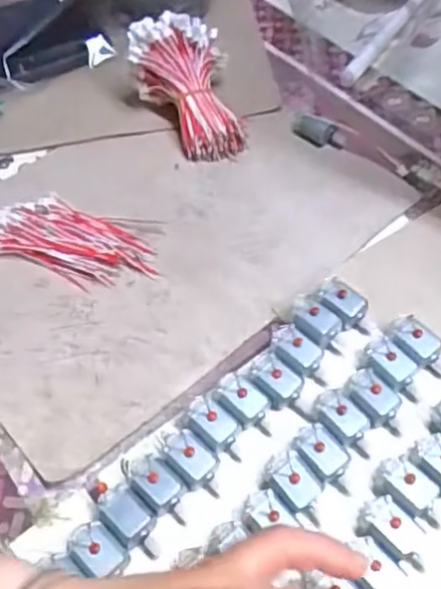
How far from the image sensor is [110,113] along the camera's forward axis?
47.8 cm

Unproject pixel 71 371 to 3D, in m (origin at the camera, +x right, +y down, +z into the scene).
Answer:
(-0.083, 0.043, 0.354)

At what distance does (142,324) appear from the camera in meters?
0.365

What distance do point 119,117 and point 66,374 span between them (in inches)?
8.30

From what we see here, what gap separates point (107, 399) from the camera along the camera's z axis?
1.120 ft

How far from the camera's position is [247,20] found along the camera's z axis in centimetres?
52.0

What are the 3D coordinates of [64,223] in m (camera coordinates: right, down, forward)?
(-0.098, -0.044, 0.404)

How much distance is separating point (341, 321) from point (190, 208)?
13.1 centimetres

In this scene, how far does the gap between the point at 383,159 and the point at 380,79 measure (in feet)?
0.271

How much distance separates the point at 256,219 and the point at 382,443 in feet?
0.538

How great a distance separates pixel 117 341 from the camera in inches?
14.21

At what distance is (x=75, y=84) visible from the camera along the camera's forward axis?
503 mm

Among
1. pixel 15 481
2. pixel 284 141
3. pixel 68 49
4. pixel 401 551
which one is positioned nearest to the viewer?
pixel 401 551

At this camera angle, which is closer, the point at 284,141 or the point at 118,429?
the point at 118,429

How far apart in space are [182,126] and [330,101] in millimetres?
110

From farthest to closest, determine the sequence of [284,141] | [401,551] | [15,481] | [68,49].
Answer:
[68,49] → [284,141] → [15,481] → [401,551]

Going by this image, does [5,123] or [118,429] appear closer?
[118,429]

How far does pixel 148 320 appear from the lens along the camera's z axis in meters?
0.367

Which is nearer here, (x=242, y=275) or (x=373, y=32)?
(x=242, y=275)

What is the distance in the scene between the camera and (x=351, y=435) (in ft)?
0.997

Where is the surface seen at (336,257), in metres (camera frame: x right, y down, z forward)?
(0.070, -0.022, 0.381)

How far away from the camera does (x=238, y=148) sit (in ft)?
1.434

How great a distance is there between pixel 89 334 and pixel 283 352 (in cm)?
11.5
